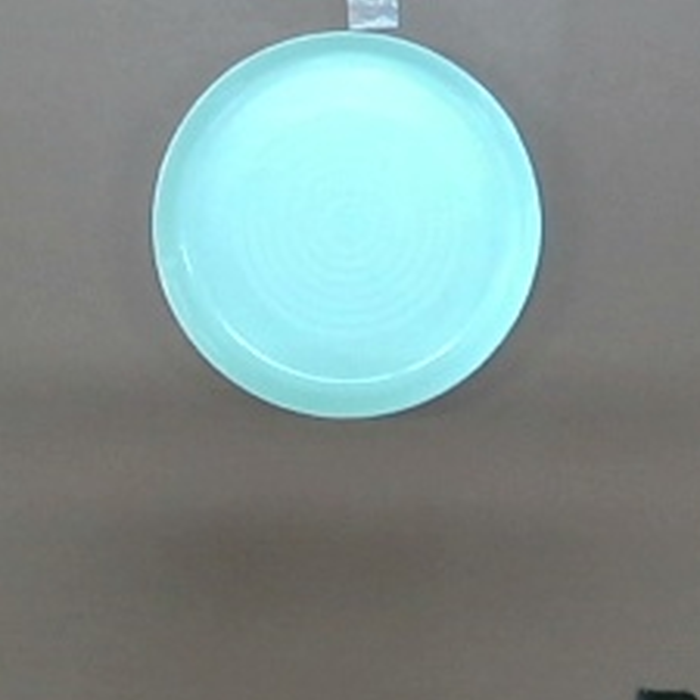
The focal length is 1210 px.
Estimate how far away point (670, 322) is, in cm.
60.0
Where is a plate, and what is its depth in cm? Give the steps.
Position in the image: (350, 191)
Edge pixels: (154, 224), (539, 224)
Apparent size = 539 − 154 = 385 px
Real size ≈ 18.6 cm
Distance from the camera = focal length × real size ÷ apparent size = 1210 × 18.6 ÷ 385 = 58.5 cm
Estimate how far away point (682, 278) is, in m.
0.598
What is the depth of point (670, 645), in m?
0.616
